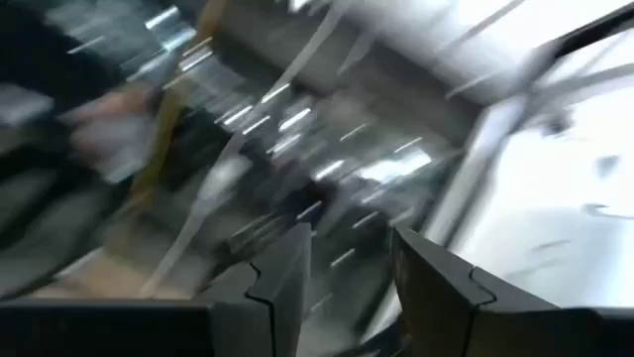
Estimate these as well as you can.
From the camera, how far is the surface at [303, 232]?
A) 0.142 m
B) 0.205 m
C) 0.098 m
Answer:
C
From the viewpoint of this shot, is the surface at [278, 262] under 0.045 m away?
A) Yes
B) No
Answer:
B
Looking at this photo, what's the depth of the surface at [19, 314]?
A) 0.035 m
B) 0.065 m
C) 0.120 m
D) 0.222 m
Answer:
A
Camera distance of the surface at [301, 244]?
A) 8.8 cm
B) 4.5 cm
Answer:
A
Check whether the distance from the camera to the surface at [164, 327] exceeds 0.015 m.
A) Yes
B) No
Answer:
A
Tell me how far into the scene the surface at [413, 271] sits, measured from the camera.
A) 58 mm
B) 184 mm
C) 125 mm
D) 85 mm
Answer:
D
